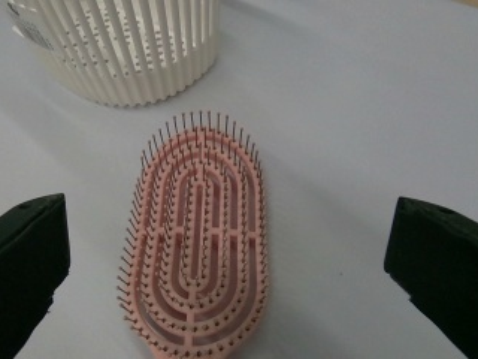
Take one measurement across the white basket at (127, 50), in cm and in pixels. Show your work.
Physical span ≈ 11.4 cm
Edge pixels: (38, 53), (215, 53)
Span in pixels = 215 - 38 = 177 px
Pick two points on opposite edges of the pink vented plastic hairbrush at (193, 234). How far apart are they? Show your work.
Physical span ≈ 7.1 cm
Edge pixels: (130, 236), (265, 233)
Span in pixels = √((265 - 130)² + (236 - 233)²) = 135 px
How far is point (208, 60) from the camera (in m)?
0.22
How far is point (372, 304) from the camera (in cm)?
15.4
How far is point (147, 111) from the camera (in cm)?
22.3
